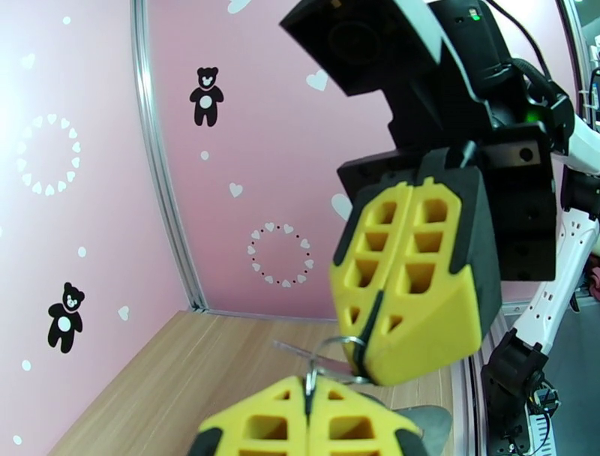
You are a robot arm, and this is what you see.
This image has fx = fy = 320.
i need the depth for point <175, 58>
Answer in mm.
approx. 643 mm

i need the depth for point <495, 402>
Answer in mm.
approx. 353 mm

i need the depth for point <480, 92>
Answer in mm.
approx. 140 mm

